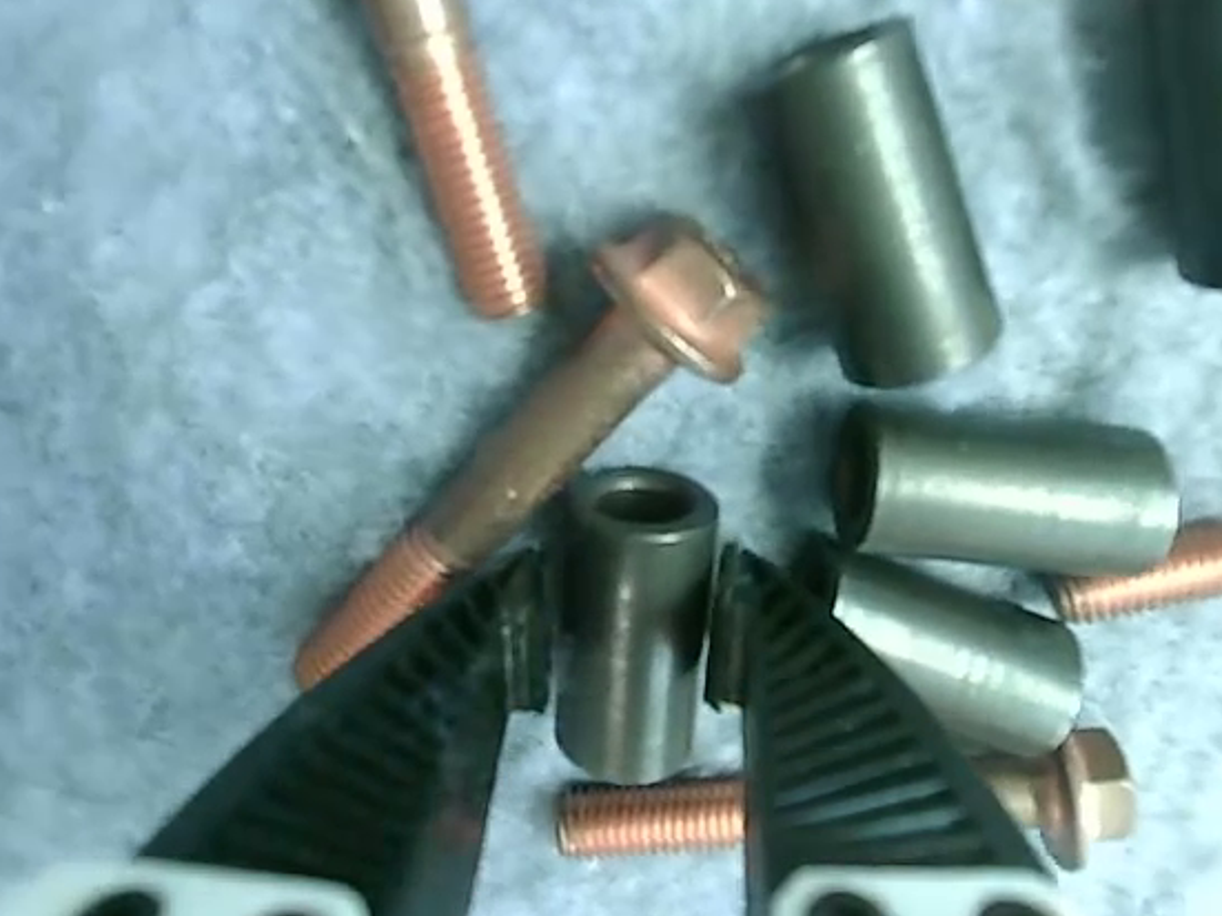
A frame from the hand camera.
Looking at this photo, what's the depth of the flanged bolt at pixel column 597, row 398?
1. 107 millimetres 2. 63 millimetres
1.

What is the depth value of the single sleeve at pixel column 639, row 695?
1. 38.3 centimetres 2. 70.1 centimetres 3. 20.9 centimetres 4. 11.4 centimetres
4.

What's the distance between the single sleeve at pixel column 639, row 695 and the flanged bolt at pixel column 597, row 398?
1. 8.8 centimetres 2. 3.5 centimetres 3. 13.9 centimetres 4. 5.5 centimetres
2.

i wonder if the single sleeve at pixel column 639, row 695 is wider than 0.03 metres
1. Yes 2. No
2.

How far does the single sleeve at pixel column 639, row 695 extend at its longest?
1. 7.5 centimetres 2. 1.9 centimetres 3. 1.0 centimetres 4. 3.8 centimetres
4.

